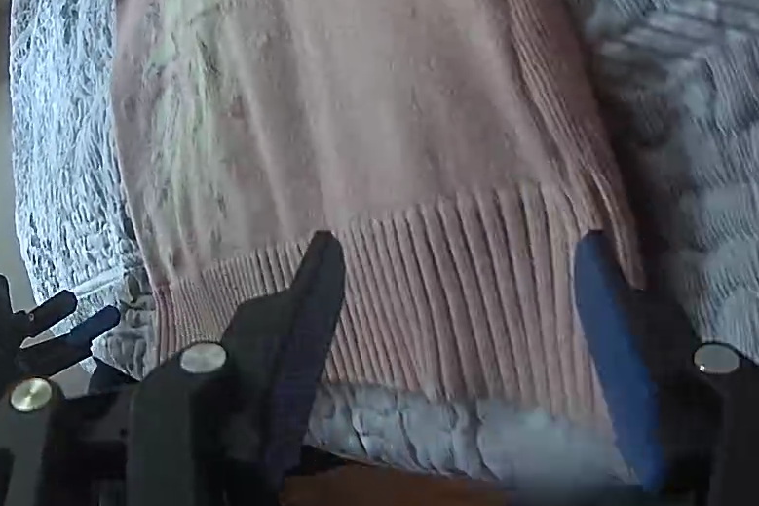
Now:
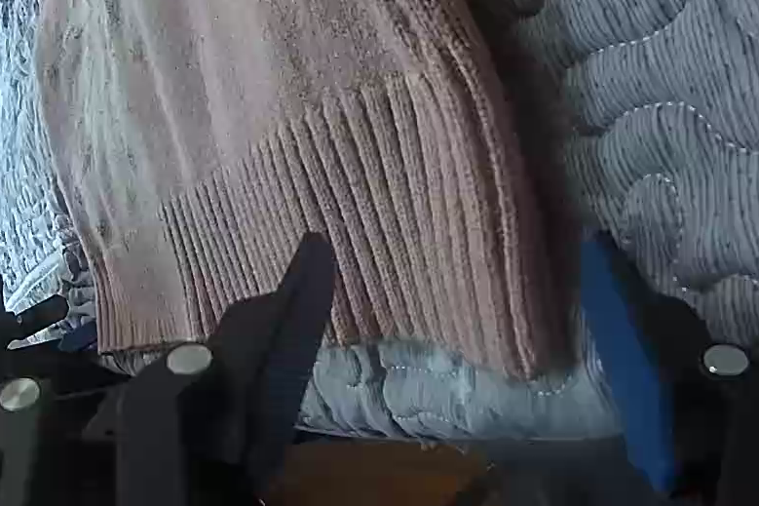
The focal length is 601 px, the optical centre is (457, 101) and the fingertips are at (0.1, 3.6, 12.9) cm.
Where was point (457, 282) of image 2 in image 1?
[572, 359]
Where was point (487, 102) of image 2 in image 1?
[622, 224]
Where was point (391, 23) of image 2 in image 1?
[539, 147]
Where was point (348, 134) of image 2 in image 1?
[480, 226]
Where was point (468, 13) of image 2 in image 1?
[609, 147]
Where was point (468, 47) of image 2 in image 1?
[609, 177]
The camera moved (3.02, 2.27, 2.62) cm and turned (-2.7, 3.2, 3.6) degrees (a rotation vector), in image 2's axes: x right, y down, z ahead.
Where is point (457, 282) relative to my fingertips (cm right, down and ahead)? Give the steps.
Same point in image 1: (572, 359)
Lens distortion: too large to triangulate
Depth ≈ 14.9 cm
Right of the camera = (x - centre x) * depth / focal length = (457 - 457) * 14.9 / 601 = 0.0 cm
Down from the camera = (y - centre y) * depth / focal length = (282 - 101) * 14.9 / 601 = 4.5 cm
From the fingertips = (right, down, depth) - fingertips = (0.0, 4.5, 14.9) - (0.1, 3.6, 12.9) = (-0.1, 0.9, 2.0) cm
Would closing now pinch that exact spot? no
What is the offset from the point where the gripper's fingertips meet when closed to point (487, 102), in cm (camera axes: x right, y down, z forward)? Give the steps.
Same point in image 1: (622, 224)
Lens distortion: too large to triangulate
Depth ≈ 13.2 cm
Right of the camera = (x - centre x) * depth / focal length = (487 - 457) * 13.2 / 601 = 0.7 cm
Down from the camera = (y - centre y) * depth / focal length = (102 - 101) * 13.2 / 601 = 0.0 cm
From the fingertips = (right, down, depth) - fingertips = (0.7, 0.0, 13.2) - (0.1, 3.6, 12.9) = (0.6, -3.6, 0.3) cm
Would closing now pinch that exact spot? no
